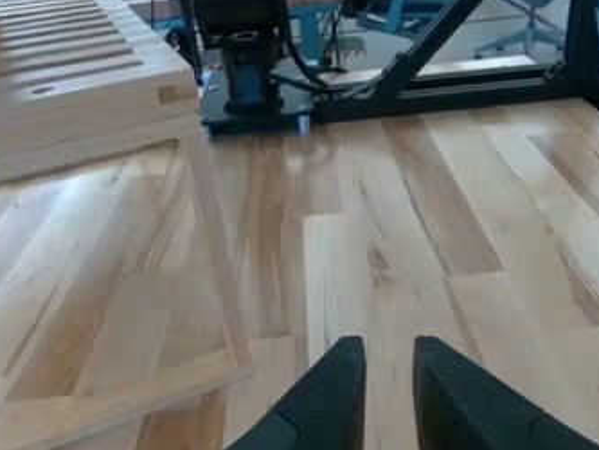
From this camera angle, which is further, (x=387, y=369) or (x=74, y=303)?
(x=74, y=303)

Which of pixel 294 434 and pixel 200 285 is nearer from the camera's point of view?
pixel 294 434

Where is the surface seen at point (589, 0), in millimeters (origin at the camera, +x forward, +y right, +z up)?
(579, 292, 225)

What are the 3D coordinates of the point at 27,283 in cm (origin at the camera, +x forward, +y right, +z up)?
(42.9, -19.3, -4.3)

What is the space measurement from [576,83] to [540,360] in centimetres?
42.2

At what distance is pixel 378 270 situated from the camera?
0.390 m

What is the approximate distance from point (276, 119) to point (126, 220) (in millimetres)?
201

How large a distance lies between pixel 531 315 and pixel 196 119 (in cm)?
21.9

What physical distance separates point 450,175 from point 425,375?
42.8cm

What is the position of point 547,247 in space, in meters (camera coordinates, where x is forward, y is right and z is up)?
(0.389, 0.171, -0.015)

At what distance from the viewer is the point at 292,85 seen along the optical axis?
645 mm

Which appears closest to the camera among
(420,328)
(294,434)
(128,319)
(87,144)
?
(294,434)

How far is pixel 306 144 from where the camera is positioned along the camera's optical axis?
1.944 feet

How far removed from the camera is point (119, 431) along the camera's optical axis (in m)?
0.296

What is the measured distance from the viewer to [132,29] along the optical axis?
319 mm

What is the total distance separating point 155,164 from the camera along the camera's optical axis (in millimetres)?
585

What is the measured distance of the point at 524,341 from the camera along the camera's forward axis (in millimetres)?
313

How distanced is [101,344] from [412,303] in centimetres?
19.1

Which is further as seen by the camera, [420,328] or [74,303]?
[74,303]

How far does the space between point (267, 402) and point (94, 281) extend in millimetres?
181

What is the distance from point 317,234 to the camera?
44.0 centimetres

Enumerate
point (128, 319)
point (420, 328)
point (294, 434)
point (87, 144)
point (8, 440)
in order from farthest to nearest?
point (128, 319) → point (420, 328) → point (8, 440) → point (87, 144) → point (294, 434)

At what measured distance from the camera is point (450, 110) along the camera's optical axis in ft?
2.064
